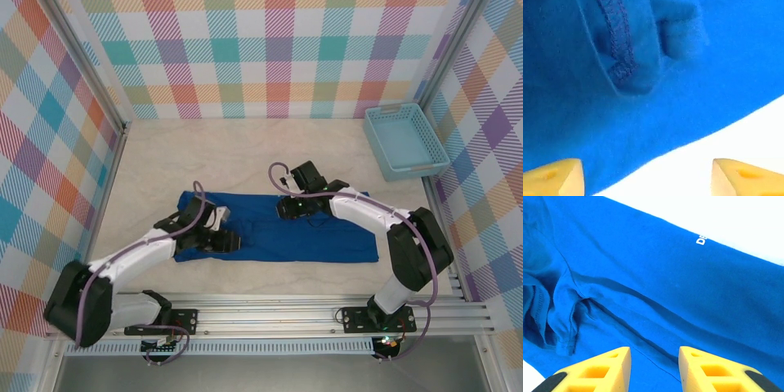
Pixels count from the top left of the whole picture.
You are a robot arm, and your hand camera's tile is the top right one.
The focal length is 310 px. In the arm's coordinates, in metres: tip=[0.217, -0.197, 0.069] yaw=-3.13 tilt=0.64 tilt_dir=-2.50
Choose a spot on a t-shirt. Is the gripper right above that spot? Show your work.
T-shirt: at (775, 1)
Going straight down, the gripper lands at: (591, 132)
Gap right in the image: about 0.118 m
Gap up in the image: about 0.059 m
Image right, in the arm's axes = (cos(yaw), sin(yaw)) = (cos(-3.13), sin(-3.13)) = (-1.000, -0.012)
Image up, in the arm's axes = (-sin(yaw), cos(yaw)) = (0.012, -1.000)
Move = gap right * image right + gap up * image up = 0.118 * (-1.000, -0.012) + 0.059 * (0.012, -1.000) = (-0.117, -0.060) m
New position = tip + move = (0.217, -0.197) + (-0.117, -0.060) = (0.100, -0.257) m
Distance to move = sqrt((-0.117)^2 + (-0.060)^2) = 0.131 m
Lined up (within 0.02 m)? 0.131 >= 0.02, so no
